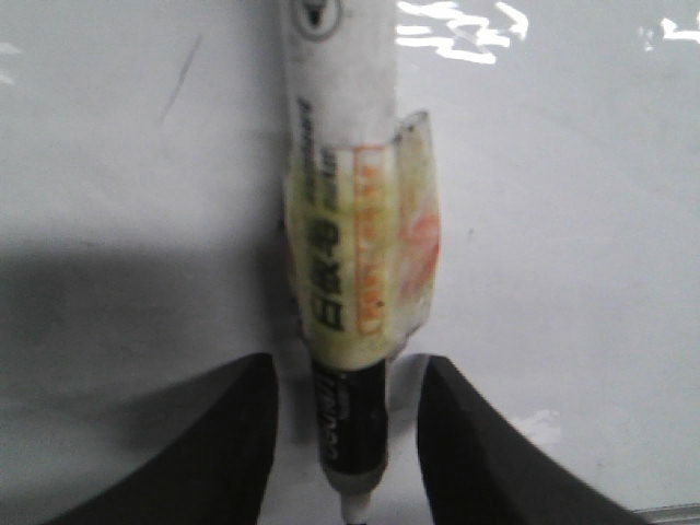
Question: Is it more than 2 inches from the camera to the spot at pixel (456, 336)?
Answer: Yes

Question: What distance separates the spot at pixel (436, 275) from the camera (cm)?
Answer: Approximately 11.5 centimeters

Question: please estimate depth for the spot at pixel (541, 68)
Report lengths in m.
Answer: Approximately 0.099 meters

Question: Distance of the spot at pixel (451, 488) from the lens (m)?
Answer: Approximately 0.091 meters

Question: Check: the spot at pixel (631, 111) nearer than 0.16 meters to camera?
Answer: Yes

